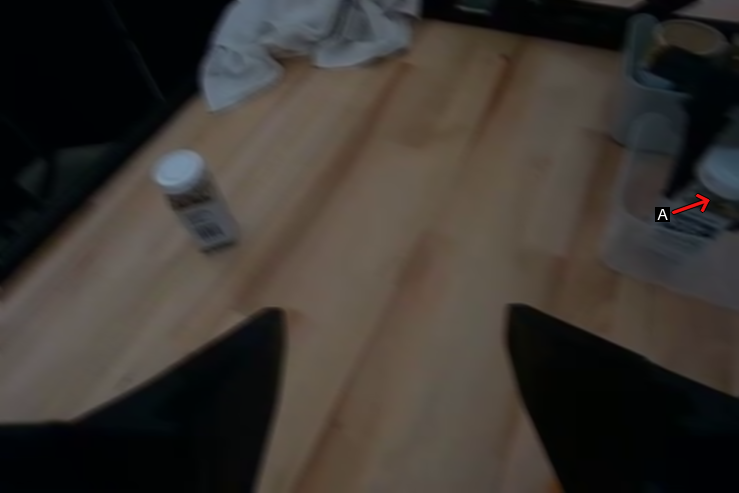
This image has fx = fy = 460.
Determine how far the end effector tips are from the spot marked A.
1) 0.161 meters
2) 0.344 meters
2
